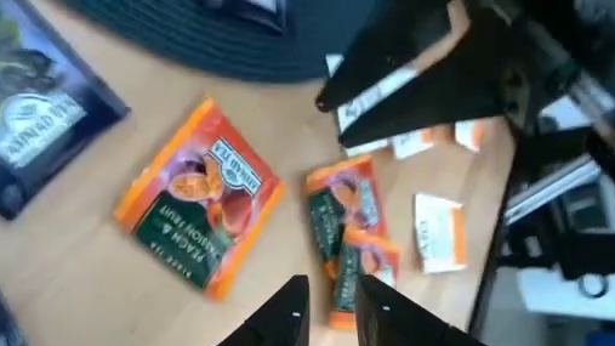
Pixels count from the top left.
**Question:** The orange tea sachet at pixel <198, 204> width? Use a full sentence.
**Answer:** Side to side, the width of the orange tea sachet at pixel <198, 204> is about 6.4 centimeters.

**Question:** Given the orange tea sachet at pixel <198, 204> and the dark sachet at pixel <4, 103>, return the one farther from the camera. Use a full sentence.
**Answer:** Ranking the orange tea sachet at pixel <198, 204> and the dark sachet at pixel <4, 103> by depth, the farther comes out as the orange tea sachet.

